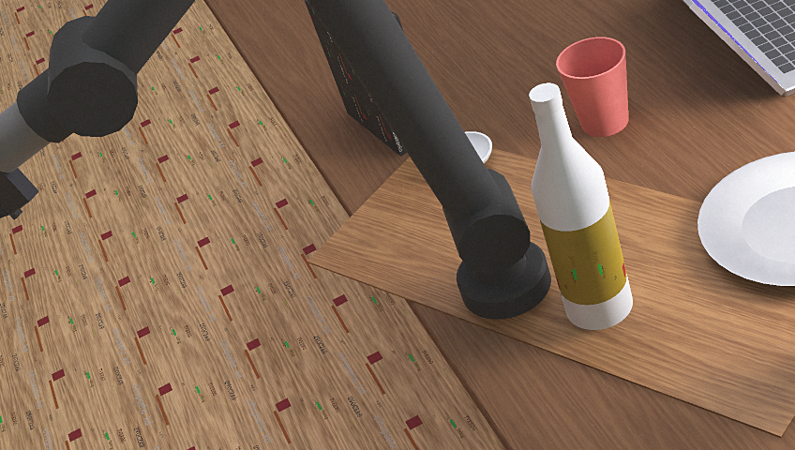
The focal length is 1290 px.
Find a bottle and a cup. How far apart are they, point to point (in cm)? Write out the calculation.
Bottle: pixel (577, 220), depth ≈ 131.9 cm
Cup: pixel (597, 92), depth ≈ 161.8 cm
Gap across the image ≈ 17.6 cm
Depth gap = 161.8 − 131.9 = 29.9 cm
Total distance = √(gap across the image² + depth gap²) = √(17.6² + 29.9²) = 34.7 cm
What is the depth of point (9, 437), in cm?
280.5
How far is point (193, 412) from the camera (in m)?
2.70
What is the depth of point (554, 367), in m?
1.40
